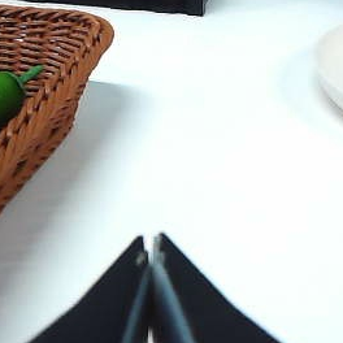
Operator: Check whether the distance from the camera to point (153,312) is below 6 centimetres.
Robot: No
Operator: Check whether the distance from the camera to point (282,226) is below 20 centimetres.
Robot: No
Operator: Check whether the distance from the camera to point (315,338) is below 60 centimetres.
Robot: Yes
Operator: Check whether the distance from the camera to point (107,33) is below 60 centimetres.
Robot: Yes
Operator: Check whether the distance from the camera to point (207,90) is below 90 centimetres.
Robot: Yes
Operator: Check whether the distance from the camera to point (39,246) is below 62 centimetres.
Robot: Yes
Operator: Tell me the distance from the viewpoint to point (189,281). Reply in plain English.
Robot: I'd estimate 10.6 centimetres.
